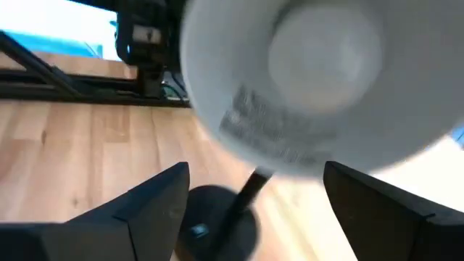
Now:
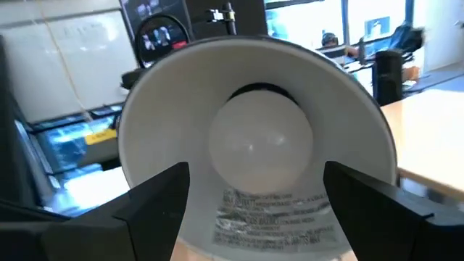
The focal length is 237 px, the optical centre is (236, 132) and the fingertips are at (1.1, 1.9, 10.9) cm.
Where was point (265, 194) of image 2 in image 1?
[294, 111]
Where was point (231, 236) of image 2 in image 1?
[237, 128]
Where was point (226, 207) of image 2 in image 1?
[239, 102]
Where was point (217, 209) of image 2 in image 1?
[231, 101]
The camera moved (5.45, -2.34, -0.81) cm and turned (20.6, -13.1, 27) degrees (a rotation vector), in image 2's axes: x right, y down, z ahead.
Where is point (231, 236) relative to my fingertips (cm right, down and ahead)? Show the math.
Same point in image 1: (237, 128)
Lens distortion: small
Corrected for the turn = (237, 128) rotated by (-20.6, 13.1, -27) degrees = (311, 201)
Parallax in x = 311 - 231 = 80 px
Pixels from centre = 311 - 236 = 75 px
Depth = (focal length * move right - pixels from centre * move ahead) / parallax = (237 * 5.45 - 75 * (-0.81)) / 80 = (1291.65 - (-60.75)) / 80 = 1352.4 / 80 = 16.9 cm
Right of the camera = (x - centre x) * depth / focal length = (231 - 236) * 16.9 / 237 = -0.4 cm
Down from the camera = (y - centre y) * depth / focal length = (236 - 132) * 16.9 / 237 = 7.4 cm
Offset = (right, down, depth) - fingertips = (-0.4, 7.4, 16.9) - (1.1, 1.9, 10.9) = (-1.5, 5.5, 6.0) cm
If I closed now, would that point be between the fingertips? no
